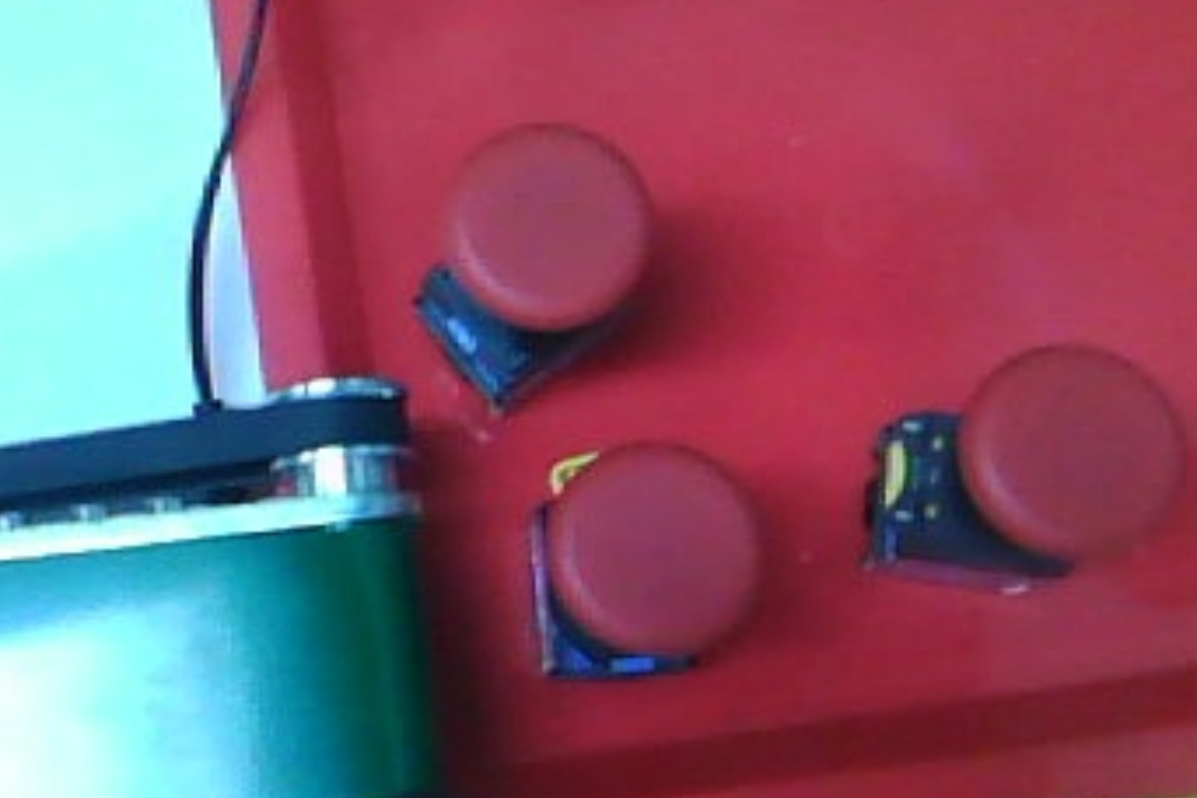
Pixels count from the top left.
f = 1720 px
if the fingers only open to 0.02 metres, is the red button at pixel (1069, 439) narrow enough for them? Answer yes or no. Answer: No.
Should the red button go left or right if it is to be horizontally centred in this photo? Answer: Left.
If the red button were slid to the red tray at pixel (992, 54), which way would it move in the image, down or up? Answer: Up.
